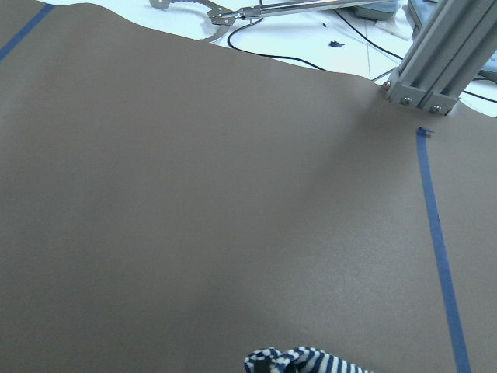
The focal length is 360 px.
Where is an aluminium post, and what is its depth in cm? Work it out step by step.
Pixel: (442, 63)
Edges: (418, 32), (476, 75)
Size in pixels = √((476 − 418)² + (75 − 32)²) = 72 px
True size ≈ 6.9 cm
Distance = focal length × true size / size in pixels = 360 × 6.9 / 72 = 34.5 cm
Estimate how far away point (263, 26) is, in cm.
63.1
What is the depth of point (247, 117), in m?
0.33
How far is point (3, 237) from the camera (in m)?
0.23
